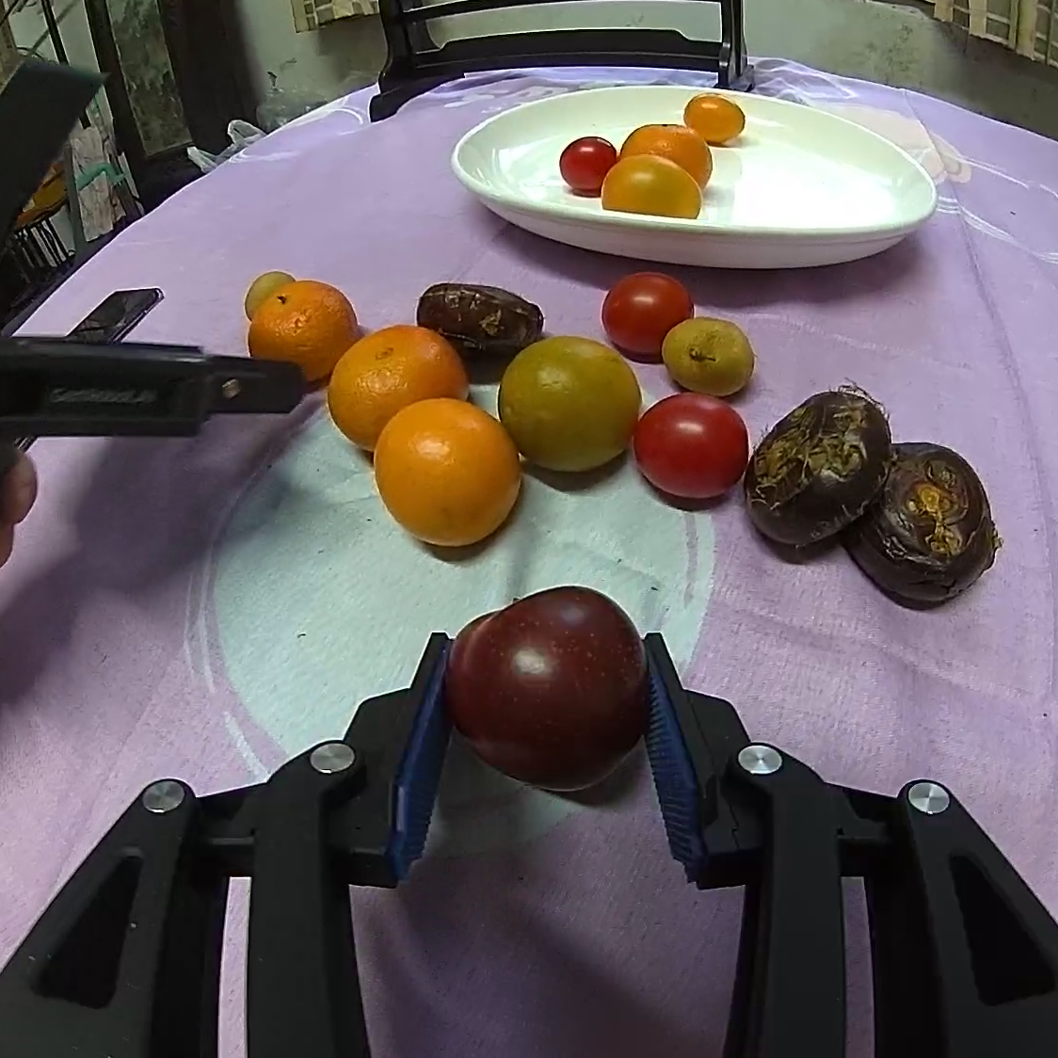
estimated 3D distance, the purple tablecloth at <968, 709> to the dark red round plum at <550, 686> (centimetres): 10.6
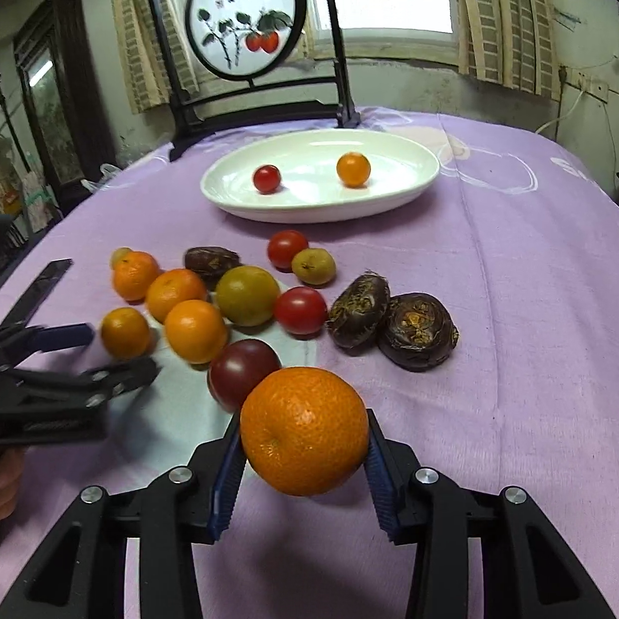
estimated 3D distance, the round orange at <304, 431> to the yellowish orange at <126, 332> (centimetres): 14.9
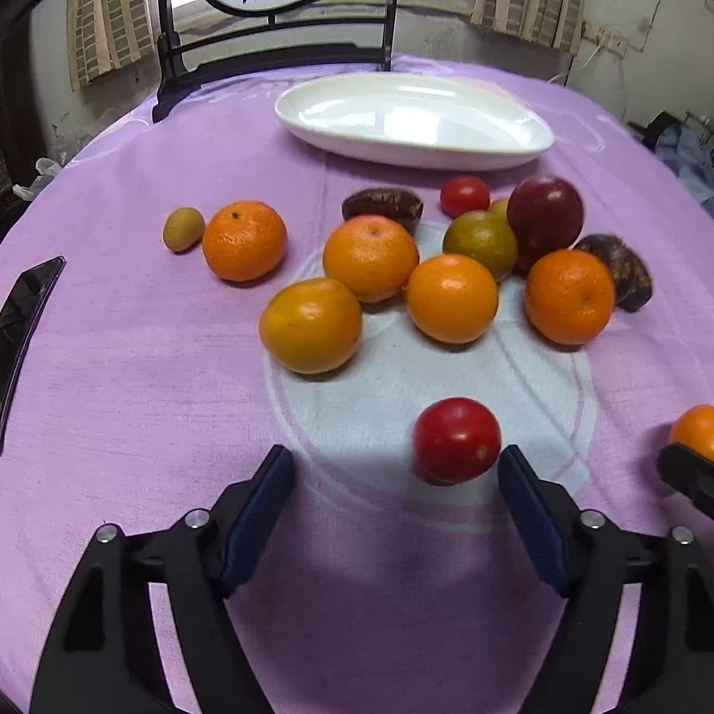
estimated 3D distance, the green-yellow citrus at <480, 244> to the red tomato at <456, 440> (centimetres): 9.1
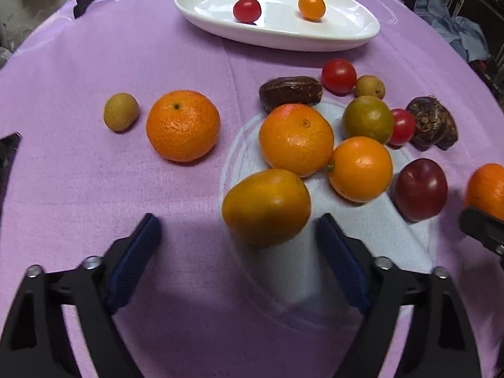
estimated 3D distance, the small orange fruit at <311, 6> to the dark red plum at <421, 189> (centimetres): 23.6
